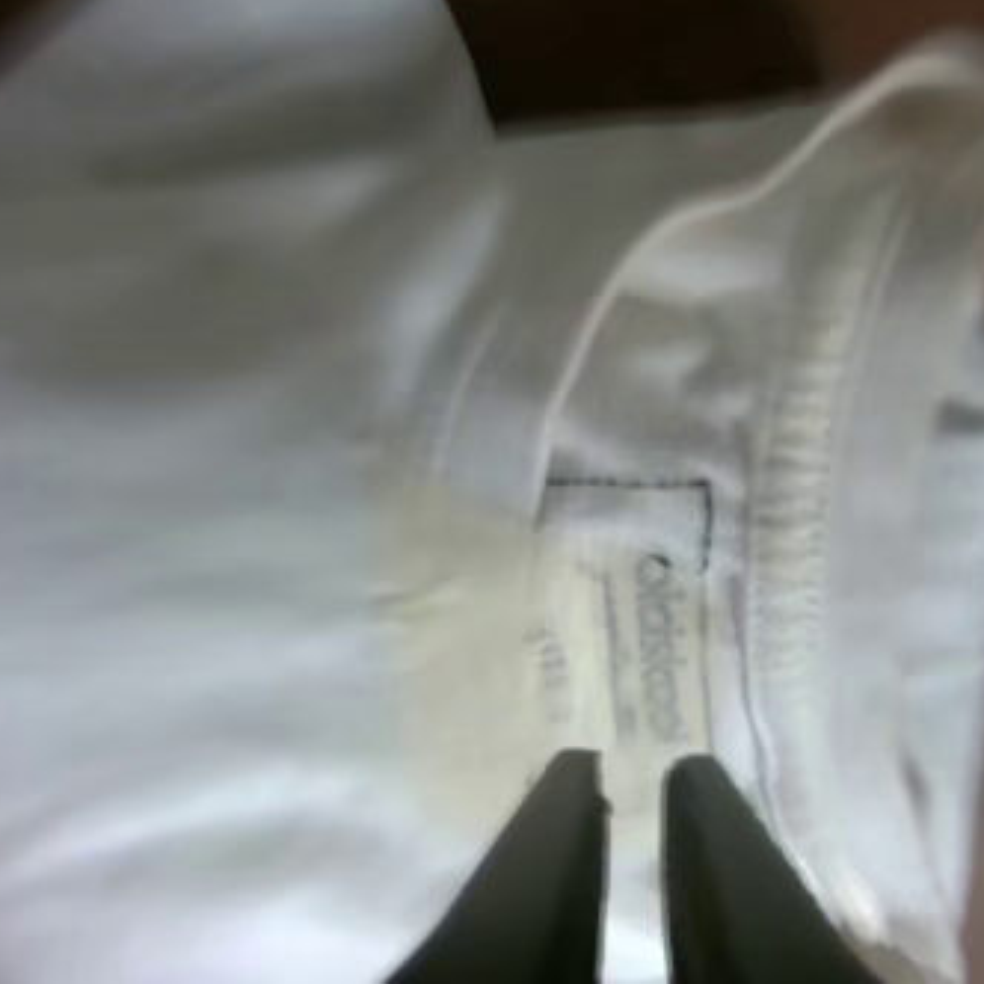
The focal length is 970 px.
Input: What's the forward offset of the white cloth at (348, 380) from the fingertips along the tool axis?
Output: Approx. 11.5 cm.
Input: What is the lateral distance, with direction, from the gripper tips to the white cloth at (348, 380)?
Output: It comes to 5.9 cm to the left.
